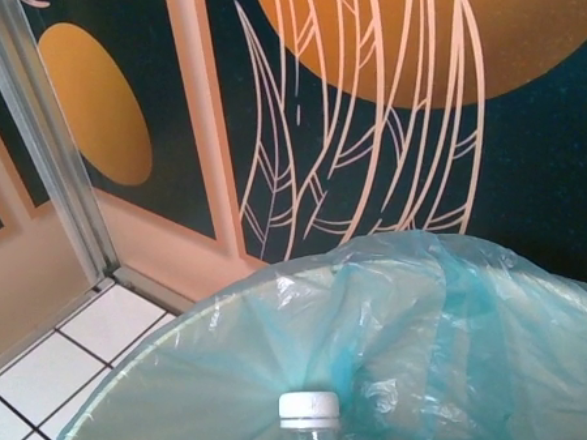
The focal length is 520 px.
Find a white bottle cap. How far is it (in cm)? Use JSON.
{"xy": [303, 410], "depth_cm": 26.8}
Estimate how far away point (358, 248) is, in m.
0.238
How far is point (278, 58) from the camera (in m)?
0.363
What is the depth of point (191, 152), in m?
0.491
